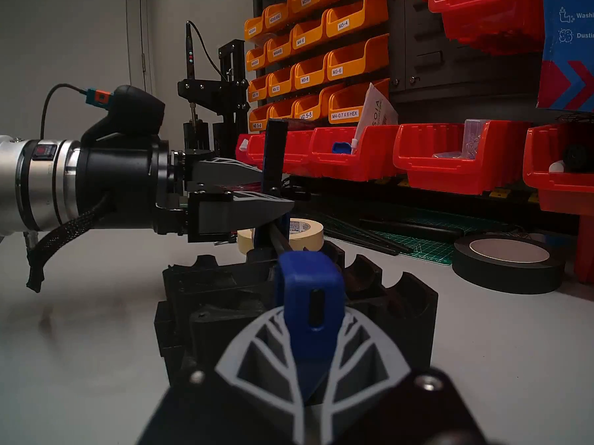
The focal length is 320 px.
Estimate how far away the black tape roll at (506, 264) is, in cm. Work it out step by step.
True size ≈ 10.4 cm
Opposite edges: (453, 255), (563, 272)
Size in the image = sqrt((563 - 453)^2 + (272 - 255)^2) = 111 px
Depth = focal length * true size / size in the image = 320 * 10.4 / 111 = 30.0 cm
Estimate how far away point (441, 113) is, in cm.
50.9
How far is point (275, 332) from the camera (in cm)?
10.1
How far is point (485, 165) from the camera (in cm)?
29.1
